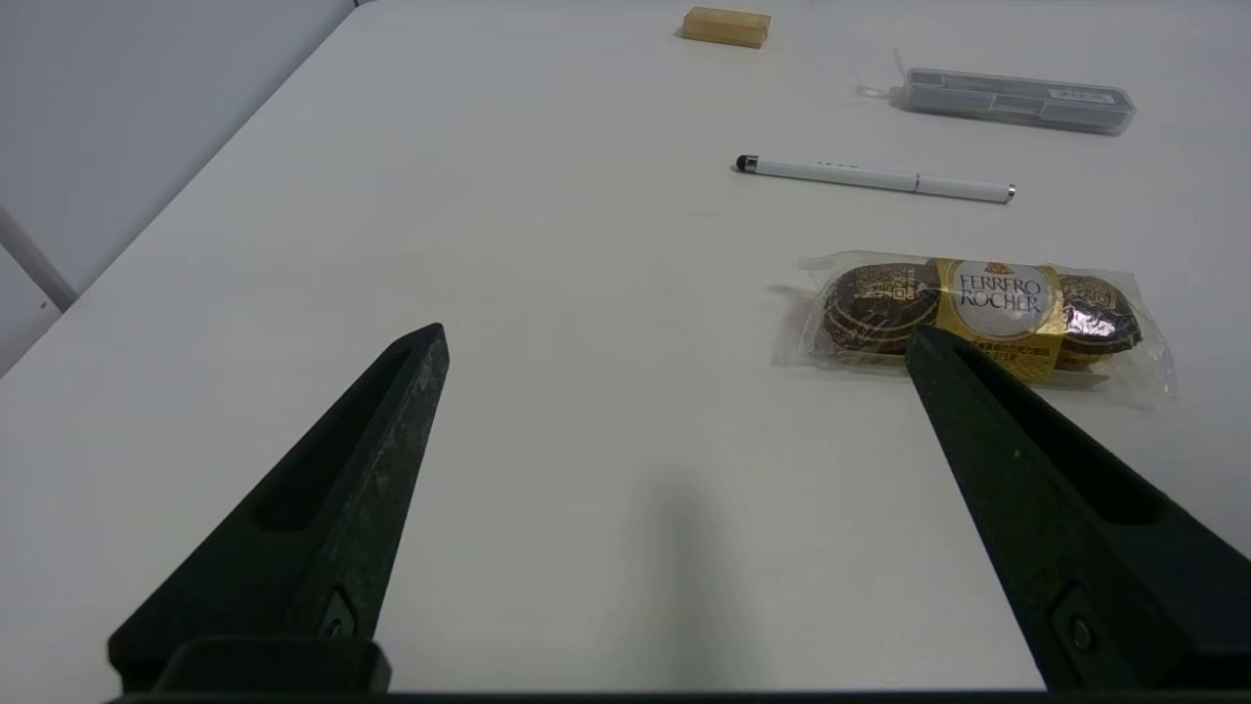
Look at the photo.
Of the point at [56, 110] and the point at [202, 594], the point at [202, 594] is higher.
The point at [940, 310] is 1.1 inches above the work surface.
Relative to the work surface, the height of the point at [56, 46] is 3.0 inches.
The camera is 6.9 inches above the work surface.
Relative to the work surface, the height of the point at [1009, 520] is 3.7 inches.
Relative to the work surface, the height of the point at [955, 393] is 3.7 inches.
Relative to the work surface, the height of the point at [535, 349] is 0.0 inches.
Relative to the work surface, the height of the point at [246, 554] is 4.3 inches.
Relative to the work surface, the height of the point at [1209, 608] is 4.4 inches.
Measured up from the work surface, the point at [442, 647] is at 0.0 inches.
